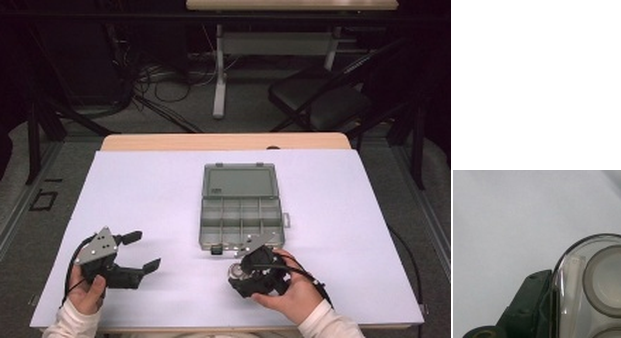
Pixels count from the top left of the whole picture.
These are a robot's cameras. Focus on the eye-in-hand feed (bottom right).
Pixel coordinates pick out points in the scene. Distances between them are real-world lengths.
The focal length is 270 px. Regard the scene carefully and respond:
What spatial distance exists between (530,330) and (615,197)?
0.129 metres

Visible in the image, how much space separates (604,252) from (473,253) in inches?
4.44

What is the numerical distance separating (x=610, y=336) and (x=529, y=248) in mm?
100

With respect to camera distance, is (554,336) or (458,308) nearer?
(554,336)

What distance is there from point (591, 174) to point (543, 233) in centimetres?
5.3

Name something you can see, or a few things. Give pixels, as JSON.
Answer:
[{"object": "clear oval case", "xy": [607, 280]}]

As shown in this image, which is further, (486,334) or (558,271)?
(558,271)

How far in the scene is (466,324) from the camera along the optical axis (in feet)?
0.530

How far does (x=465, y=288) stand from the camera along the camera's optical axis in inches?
6.70

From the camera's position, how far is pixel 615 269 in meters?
0.082

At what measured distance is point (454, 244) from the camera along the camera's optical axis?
184 millimetres

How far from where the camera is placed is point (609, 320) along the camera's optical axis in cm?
8.0

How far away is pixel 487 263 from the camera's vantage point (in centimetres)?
17.3

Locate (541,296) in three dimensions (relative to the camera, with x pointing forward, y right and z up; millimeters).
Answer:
(79, 2, -13)

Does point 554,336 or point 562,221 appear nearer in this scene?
point 554,336

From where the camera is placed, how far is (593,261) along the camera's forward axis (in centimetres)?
8.4

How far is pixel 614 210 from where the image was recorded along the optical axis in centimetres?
16.7

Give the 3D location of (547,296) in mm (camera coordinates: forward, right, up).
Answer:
(82, 3, -13)
